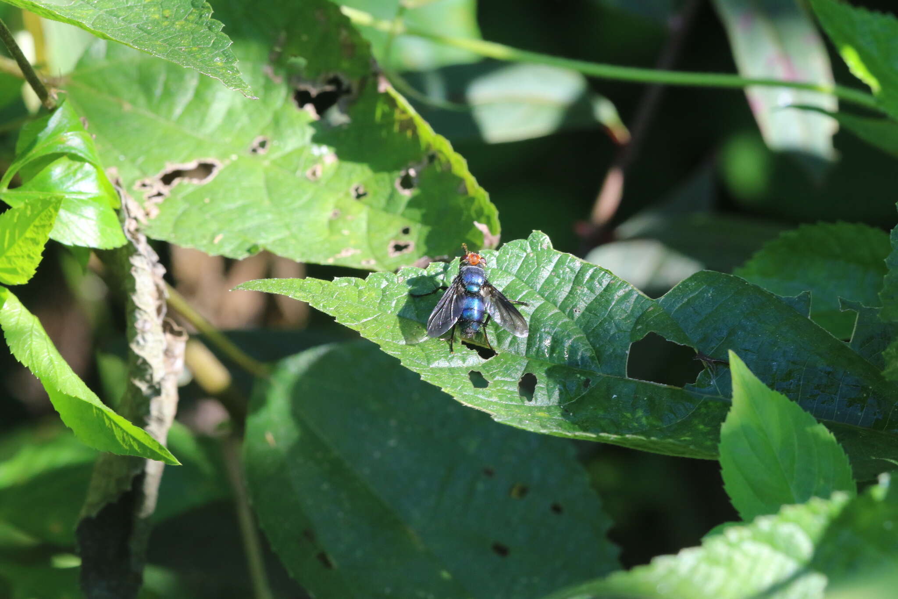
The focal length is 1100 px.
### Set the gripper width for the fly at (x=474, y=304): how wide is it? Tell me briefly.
0.6 in

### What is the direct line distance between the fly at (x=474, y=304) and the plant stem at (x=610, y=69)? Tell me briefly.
roughly 2.3 in

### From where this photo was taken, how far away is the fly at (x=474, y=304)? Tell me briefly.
Looks like 6.3 in.

